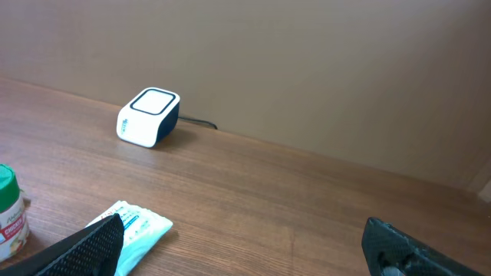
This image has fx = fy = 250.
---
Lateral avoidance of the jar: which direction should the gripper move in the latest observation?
Right.
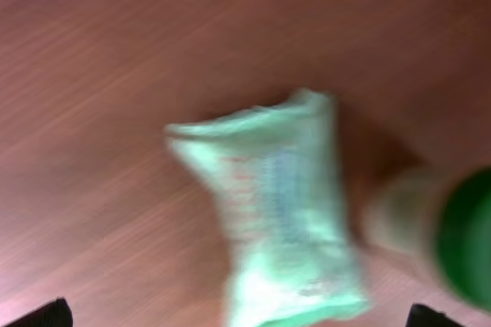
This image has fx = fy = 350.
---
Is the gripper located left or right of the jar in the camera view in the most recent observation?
Left.
